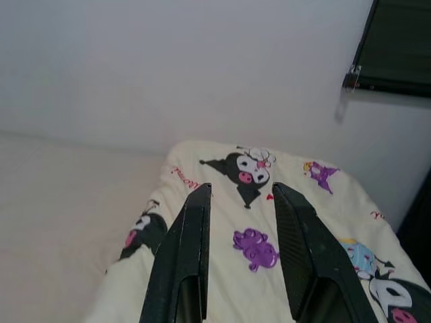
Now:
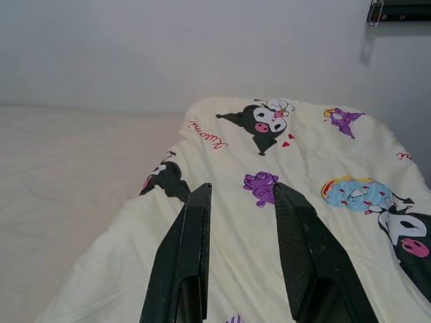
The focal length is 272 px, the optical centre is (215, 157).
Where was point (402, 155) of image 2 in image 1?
[376, 214]
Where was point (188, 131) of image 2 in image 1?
[171, 177]
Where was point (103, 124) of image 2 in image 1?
[72, 159]
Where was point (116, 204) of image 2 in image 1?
[89, 259]
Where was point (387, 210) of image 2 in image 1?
[374, 276]
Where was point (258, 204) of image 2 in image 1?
[250, 267]
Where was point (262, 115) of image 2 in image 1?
[245, 164]
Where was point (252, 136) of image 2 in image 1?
[236, 186]
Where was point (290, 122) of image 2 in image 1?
[272, 173]
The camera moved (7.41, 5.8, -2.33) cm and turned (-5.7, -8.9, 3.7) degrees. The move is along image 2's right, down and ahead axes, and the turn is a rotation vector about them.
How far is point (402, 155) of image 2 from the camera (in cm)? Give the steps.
Same point in image 1: (376, 214)
Lens distortion: small
Without the rotation = (376, 214) rotated by (5.7, 8.9, -3.7) degrees = (439, 178)
Disparity in x = 439 - 402 = 37 px
Pixels from centre = 439 - 215 = 224 px
Depth = (focal length * move right - pixels from centre * move ahead) / disparity = (272 * 7.41 - 224 * (-2.33)) / 37 = (2015.52 - (-521.92)) / 37 = 2537.44 / 37 = 68.6 cm
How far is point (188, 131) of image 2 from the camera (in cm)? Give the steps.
Same point in image 1: (171, 177)
Lens distortion: small
Without the rotation = (171, 177) rotated by (5.7, 8.9, -3.7) degrees = (214, 151)
Disparity in x = 214 - 188 = 26 px
Pixels from centre = 214 - 215 = -1 px
Depth = (focal length * move right - pixels from centre * move ahead) / disparity = (272 * 7.41 - (-1) * (-2.33)) / 26 = (2015.52 - 2.33) / 26 = 2013.19 / 26 = 77.4 cm
